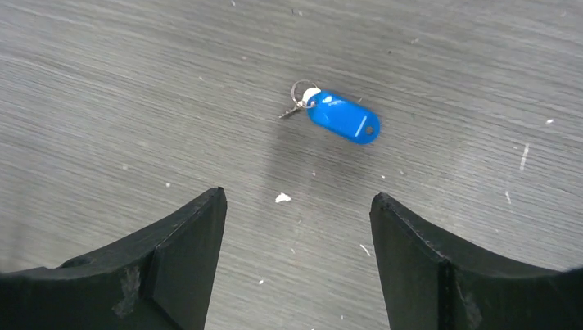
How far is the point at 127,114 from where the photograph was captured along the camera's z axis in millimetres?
252

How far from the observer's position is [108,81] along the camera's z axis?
0.824 ft

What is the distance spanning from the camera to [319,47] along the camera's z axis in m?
0.223

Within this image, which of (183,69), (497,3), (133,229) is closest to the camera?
(497,3)

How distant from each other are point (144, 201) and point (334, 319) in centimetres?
15.9

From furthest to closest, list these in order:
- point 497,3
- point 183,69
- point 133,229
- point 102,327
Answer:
1. point 133,229
2. point 183,69
3. point 497,3
4. point 102,327

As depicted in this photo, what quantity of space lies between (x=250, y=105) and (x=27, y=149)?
177 millimetres

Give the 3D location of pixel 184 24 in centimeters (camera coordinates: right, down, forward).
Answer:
(-7.1, -9.4, 23.6)

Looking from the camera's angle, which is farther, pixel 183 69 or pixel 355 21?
pixel 183 69

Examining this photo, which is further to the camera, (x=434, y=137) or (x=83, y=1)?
(x=83, y=1)

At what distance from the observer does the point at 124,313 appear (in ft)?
0.225

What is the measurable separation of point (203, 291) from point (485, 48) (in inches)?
8.00

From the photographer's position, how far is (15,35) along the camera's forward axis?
0.848ft

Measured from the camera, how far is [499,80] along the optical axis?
0.207 m

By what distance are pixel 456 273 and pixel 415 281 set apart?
2.6 cm

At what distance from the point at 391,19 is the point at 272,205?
14.2 centimetres

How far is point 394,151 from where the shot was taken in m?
0.224

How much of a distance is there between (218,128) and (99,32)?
108 mm

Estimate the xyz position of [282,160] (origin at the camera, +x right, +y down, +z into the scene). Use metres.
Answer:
(-0.006, -0.003, 0.237)

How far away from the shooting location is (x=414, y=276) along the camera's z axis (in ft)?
0.302

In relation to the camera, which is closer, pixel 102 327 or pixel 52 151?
pixel 102 327

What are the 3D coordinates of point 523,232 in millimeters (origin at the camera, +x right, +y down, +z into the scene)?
(146, 42, 217)

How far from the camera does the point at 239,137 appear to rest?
24.0 cm
